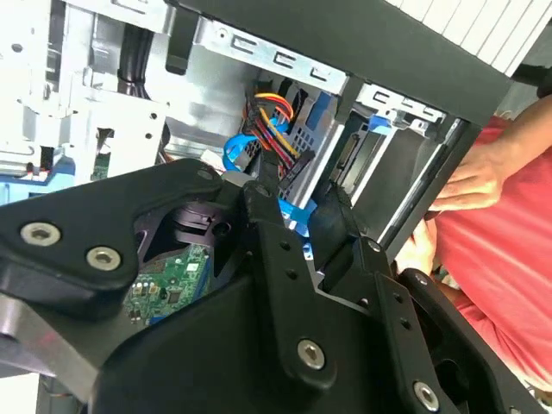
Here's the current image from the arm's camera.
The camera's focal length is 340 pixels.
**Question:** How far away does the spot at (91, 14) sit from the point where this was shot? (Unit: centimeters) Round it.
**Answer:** 13 centimeters

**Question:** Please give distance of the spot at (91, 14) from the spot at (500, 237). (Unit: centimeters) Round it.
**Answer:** 75 centimeters

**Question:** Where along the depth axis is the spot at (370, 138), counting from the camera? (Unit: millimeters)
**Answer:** 237 millimeters

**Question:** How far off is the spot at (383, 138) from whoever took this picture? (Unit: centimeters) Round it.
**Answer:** 24 centimeters

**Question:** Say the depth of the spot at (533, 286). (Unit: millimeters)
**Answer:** 612 millimeters

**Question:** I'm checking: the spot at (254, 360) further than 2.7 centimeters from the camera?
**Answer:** Yes

